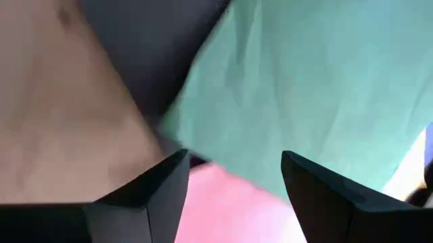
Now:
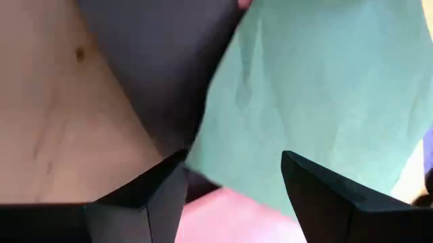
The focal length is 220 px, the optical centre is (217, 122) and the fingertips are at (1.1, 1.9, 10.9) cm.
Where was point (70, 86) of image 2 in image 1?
[54, 55]
